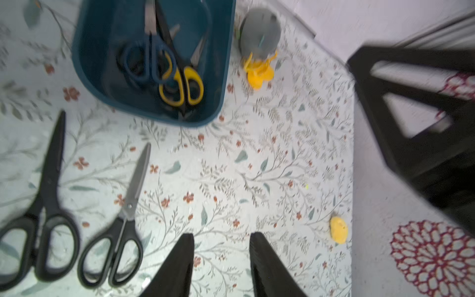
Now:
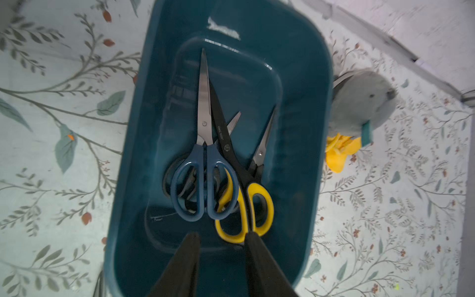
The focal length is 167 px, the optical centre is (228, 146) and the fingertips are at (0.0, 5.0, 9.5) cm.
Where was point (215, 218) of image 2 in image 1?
[159, 82]
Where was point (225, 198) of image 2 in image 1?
[167, 75]
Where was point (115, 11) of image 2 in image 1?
out of view
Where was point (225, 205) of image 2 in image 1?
[166, 79]
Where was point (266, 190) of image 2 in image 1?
[198, 75]
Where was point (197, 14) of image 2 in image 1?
out of view
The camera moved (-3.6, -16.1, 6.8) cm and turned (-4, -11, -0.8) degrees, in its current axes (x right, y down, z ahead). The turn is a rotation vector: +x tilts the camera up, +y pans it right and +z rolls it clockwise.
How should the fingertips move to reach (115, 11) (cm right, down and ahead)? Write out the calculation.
Same point in image 1: out of view, so can't triangulate
Depth by eye ≈ 15.8 cm
Right of the camera ≈ -10.7 cm
Down from the camera ≈ -12.1 cm
From the fingertips = (right, down, depth) − fingertips = (-10.7, -12.1, 15.8) − (0.0, 5.0, 9.5) = (-10.7, -17.1, 6.3) cm
Between the fingers? no
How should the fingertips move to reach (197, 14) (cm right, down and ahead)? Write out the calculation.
Same point in image 1: out of view, so can't triangulate
Depth by eye ≈ 16.4 cm
Right of the camera ≈ -3.0 cm
Down from the camera ≈ -12.2 cm
From the fingertips = (right, down, depth) − fingertips = (-3.0, -12.2, 16.4) − (0.0, 5.0, 9.5) = (-3.0, -17.2, 6.9) cm
Between the fingers? no
